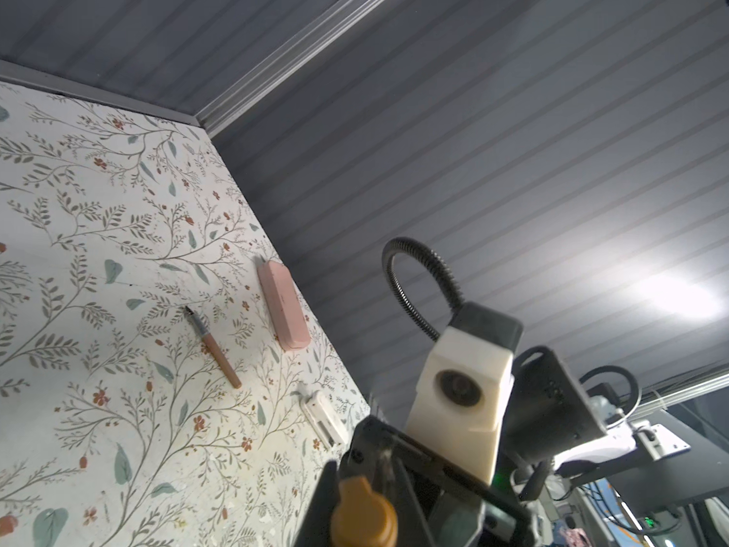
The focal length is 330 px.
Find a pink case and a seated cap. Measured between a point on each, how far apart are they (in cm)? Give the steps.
Pink case: pixel (285, 305), depth ~ 59.6 cm
Seated cap: pixel (365, 514), depth ~ 6.5 cm
Gap across the image ~ 13.7 cm
Depth gap = 59.6 - 6.5 = 53.1 cm
Total distance = sqrt(gap across the image**2 + depth gap**2) = sqrt(13.7**2 + 53.1**2) = 54.8 cm
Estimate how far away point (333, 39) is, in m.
0.642
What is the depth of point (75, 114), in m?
0.398
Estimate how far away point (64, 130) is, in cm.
37.5
